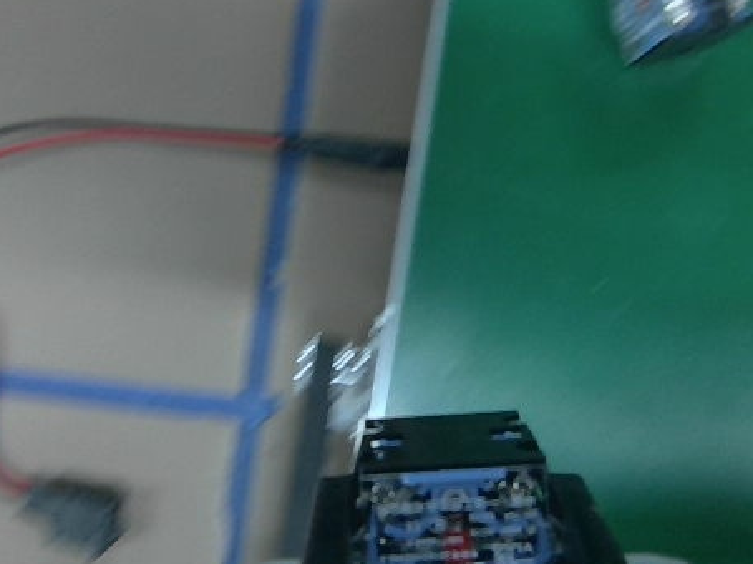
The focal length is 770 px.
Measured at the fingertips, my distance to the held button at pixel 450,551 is 2.4 cm.
